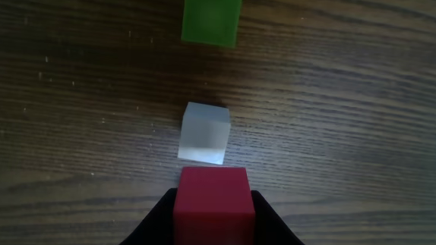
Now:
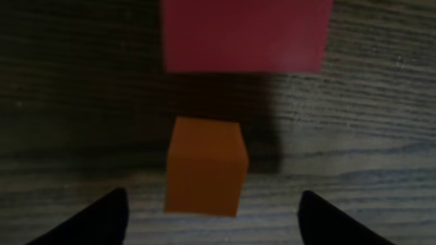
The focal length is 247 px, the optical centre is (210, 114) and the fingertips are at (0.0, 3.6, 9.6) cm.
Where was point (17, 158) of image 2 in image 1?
[87, 203]
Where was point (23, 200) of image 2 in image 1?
[86, 228]
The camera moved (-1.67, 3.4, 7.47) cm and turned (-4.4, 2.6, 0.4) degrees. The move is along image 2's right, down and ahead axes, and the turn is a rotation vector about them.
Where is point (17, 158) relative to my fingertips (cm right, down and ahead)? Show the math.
In image 1: (87, 203)
Lens distortion: small
Corrected for the turn = (87, 203) rotated by (4.4, -2.6, -0.4) degrees = (77, 185)
Disparity in x = 77 - 17 = 60 px
Pixels from centre = 77 - 210 = -133 px
Depth = (focal length × move right - pixels from centre × move ahead) / disparity = (247 × (-1.67) - (-133) × 7.47) / 60 = (-412.49 - (-993.51)) / 60 = 581.02 / 60 = 9.7 cm
Right of the camera = (x - centre x) × depth / focal length = (17 - 210) × 9.7 / 247 = -7.6 cm
Down from the camera = (y - centre y) × depth / focal length = (158 - 114) × 9.7 / 247 = 1.7 cm
From the fingertips = (right, down, depth) - fingertips = (-7.6, 1.7, 9.7) - (0.0, 3.6, 9.6) = (-7.6, -1.9, 0.1) cm
Between the fingers? no
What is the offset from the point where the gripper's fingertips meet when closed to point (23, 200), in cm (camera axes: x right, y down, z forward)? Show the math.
In image 1: (86, 228)
Lens distortion: small
Corrected for the turn = (86, 228) rotated by (4.4, -2.6, -0.4) degrees = (77, 209)
Disparity in x = 77 - 23 = 54 px
Pixels from centre = 77 - 210 = -133 px
Depth = (focal length × move right - pixels from centre × move ahead) / disparity = (247 × (-1.67) - (-133) × 7.47) / 54 = (-412.49 - (-993.51)) / 54 = 581.02 / 54 = 10.8 cm
Right of the camera = (x - centre x) × depth / focal length = (23 - 210) × 10.8 / 247 = -8.2 cm
Down from the camera = (y - centre y) × depth / focal length = (200 - 114) × 10.8 / 247 = 3.8 cm
From the fingertips = (right, down, depth) - fingertips = (-8.2, 3.8, 10.8) - (0.0, 3.6, 9.6) = (-8.2, 0.2, 1.2) cm
Between the fingers? no
